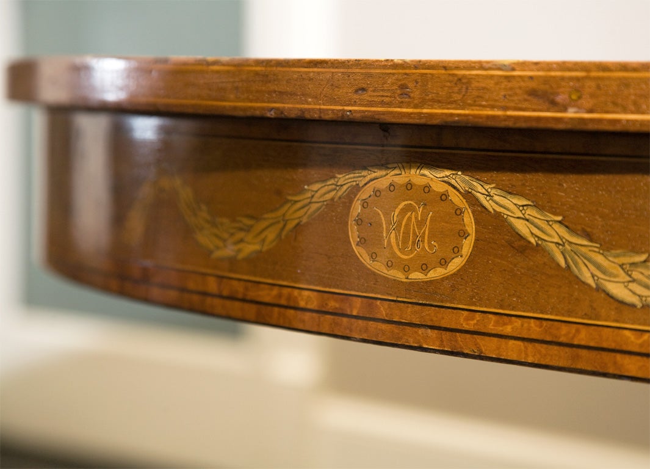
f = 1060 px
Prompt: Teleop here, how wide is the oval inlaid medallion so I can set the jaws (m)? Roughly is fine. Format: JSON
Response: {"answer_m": 0.06}

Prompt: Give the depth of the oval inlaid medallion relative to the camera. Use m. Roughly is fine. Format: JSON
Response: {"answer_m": 0.47}

